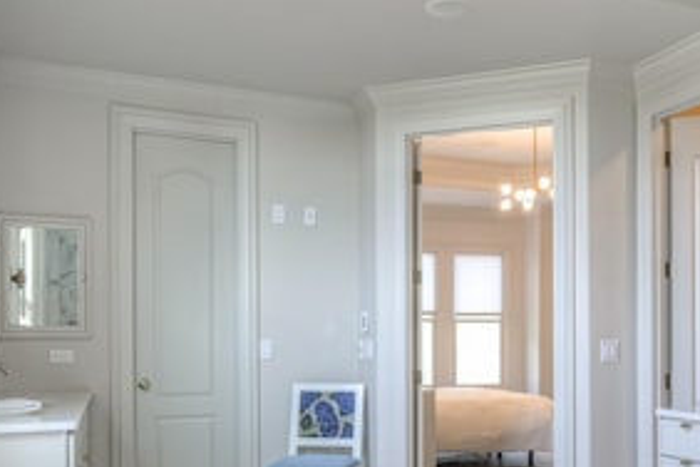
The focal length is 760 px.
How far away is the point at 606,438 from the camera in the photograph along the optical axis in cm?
367

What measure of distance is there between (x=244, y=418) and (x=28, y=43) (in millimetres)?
2180

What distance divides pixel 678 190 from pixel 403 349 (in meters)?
1.70

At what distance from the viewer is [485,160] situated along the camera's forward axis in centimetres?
713

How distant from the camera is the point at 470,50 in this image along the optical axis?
12.6ft

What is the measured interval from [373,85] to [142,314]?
5.90 ft

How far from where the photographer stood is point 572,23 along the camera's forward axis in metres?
3.44

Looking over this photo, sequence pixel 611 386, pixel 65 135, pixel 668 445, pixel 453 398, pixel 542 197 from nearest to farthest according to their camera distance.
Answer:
pixel 668 445 < pixel 611 386 < pixel 65 135 < pixel 453 398 < pixel 542 197

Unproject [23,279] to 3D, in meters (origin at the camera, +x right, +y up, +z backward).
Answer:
(-1.65, -0.27, -4.20)

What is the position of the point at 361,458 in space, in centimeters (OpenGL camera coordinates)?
(7, -128, -420)

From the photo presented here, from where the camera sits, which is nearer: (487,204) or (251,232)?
(251,232)

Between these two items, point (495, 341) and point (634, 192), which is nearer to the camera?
point (634, 192)

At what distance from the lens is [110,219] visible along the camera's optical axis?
4.38 m

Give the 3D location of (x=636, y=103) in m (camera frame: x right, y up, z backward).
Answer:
(1.52, 0.68, -3.95)

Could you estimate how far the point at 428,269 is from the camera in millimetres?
8211

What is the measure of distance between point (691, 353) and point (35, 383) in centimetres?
338

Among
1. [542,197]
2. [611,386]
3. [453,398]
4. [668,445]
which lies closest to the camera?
[668,445]

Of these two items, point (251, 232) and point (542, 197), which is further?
point (542, 197)

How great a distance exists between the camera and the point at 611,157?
3.88 m

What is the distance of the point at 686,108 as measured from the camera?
11.9ft

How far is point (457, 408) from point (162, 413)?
245 cm

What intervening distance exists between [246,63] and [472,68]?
116 cm

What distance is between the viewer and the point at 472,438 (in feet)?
18.9
